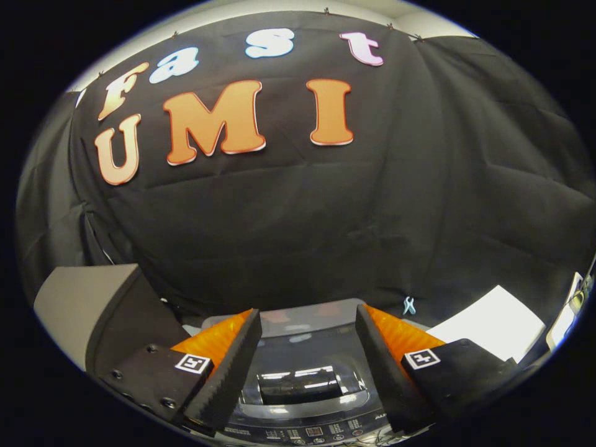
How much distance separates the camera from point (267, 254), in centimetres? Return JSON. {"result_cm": 83.3}
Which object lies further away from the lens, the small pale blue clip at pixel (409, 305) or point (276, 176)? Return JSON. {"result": "small pale blue clip at pixel (409, 305)"}
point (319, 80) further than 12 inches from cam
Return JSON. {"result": true}
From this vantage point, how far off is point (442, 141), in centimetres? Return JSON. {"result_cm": 65.9}
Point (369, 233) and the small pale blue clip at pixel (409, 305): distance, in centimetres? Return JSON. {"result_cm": 59.6}
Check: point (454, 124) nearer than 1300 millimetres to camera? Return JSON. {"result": true}
